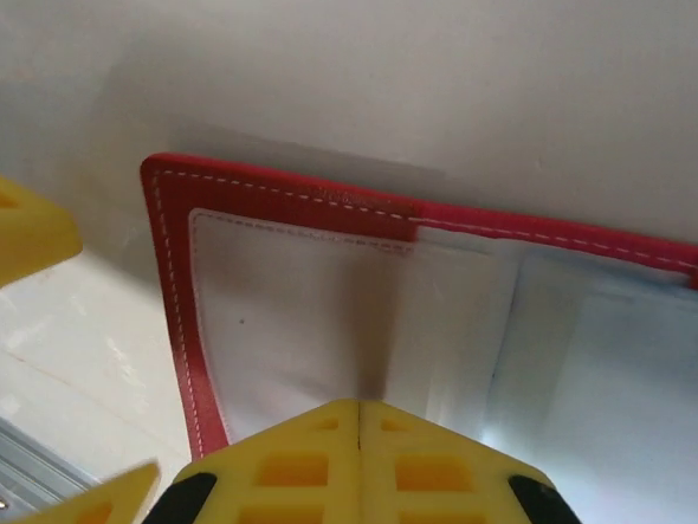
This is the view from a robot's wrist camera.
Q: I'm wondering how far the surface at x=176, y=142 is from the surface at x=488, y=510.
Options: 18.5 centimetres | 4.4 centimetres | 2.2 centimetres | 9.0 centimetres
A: 9.0 centimetres
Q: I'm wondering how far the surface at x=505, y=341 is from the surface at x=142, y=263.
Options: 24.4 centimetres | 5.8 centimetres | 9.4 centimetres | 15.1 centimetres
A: 9.4 centimetres
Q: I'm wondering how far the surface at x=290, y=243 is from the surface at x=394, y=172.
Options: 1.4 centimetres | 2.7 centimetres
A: 2.7 centimetres
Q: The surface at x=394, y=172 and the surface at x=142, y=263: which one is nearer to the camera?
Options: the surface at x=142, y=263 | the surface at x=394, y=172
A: the surface at x=394, y=172
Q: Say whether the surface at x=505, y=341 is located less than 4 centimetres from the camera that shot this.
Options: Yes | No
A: No
